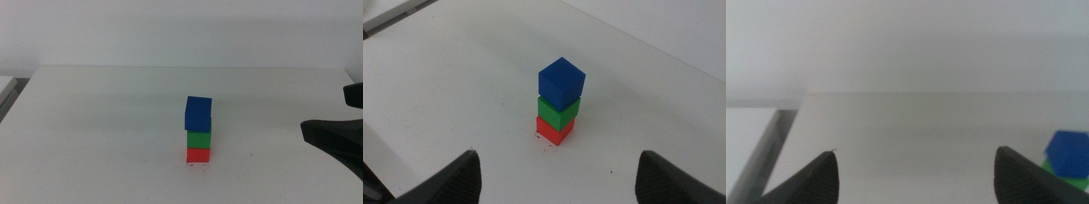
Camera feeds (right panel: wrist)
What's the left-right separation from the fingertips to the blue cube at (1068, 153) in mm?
225 millimeters to the right.
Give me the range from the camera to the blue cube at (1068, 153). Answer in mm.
368 millimeters.
